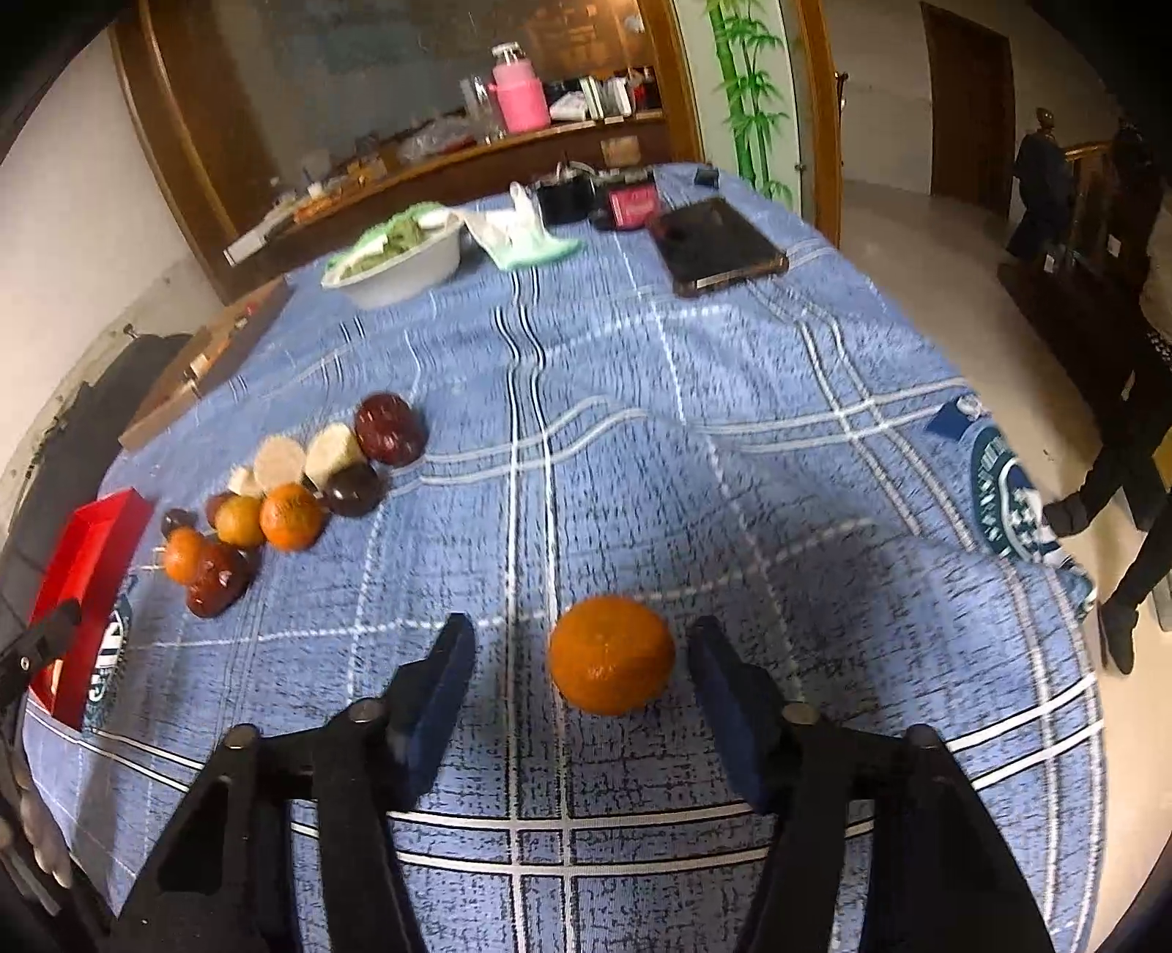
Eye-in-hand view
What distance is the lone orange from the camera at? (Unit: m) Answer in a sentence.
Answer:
Seen from the camera, the lone orange lies at a depth of 0.109 m.
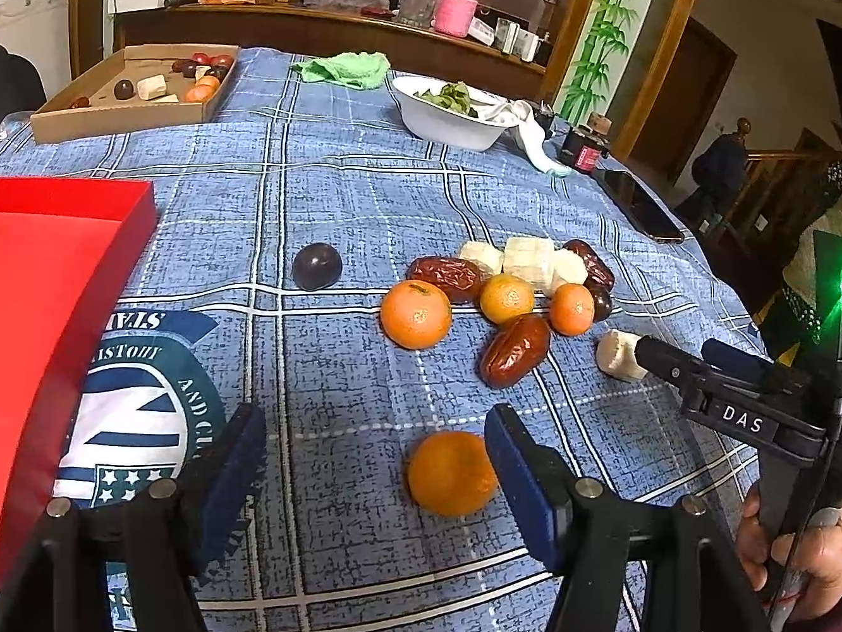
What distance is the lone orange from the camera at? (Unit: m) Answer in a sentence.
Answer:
Seen from the camera, the lone orange lies at a depth of 0.134 m.
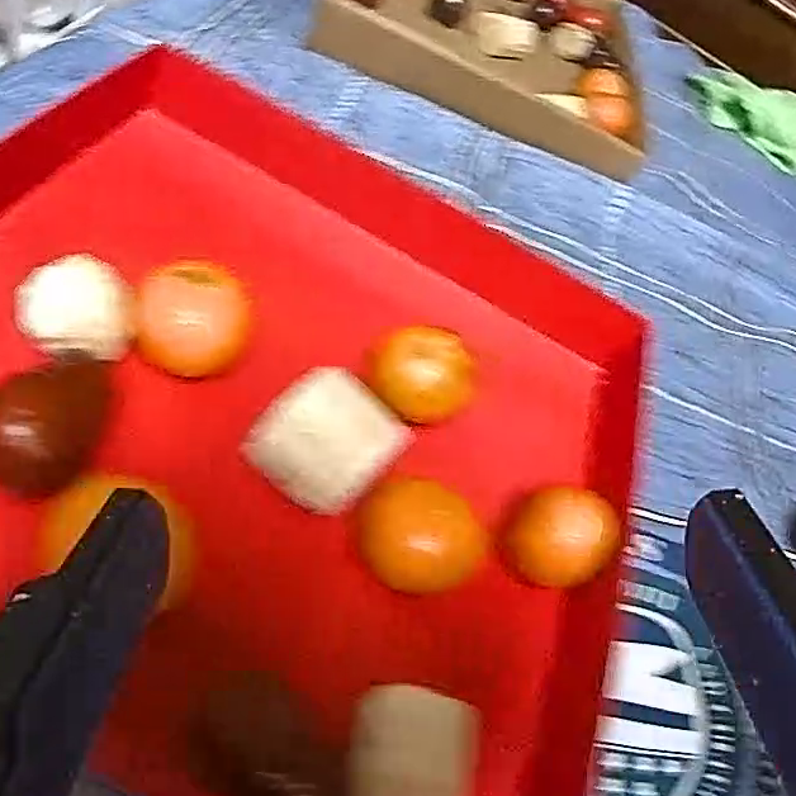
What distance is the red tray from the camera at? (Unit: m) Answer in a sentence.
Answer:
Seen from the camera, the red tray lies at a depth of 0.205 m.
